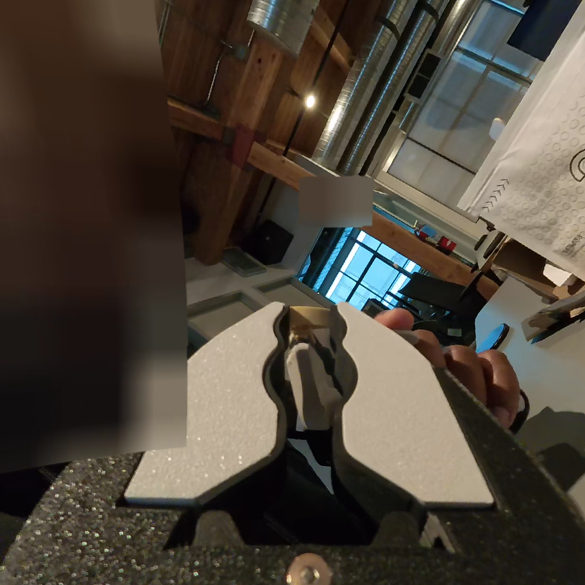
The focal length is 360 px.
Q: Tell me how far into the scene pixel x=137, y=491 sits, measured from the camera.
1. 0.06 m
2. 0.24 m
3. 0.12 m
4. 0.03 m
A: 1.
Q: Give me the range from the camera to pixel x=309, y=61.
1. 0.76 m
2. 4.22 m
3. 1.35 m
4. 2.38 m
A: 2.
Q: Depth estimate for pixel x=264, y=457, please.
1. 0.07 m
2. 0.03 m
3. 0.02 m
4. 0.14 m
A: 1.
Q: Range to pixel x=459, y=262?
1. 2.83 m
2. 5.48 m
A: 1.
Q: how far away is pixel x=424, y=24 from the camera in this shot
1. 1.09 m
2. 9.88 m
3. 2.27 m
4. 4.73 m
A: 4.
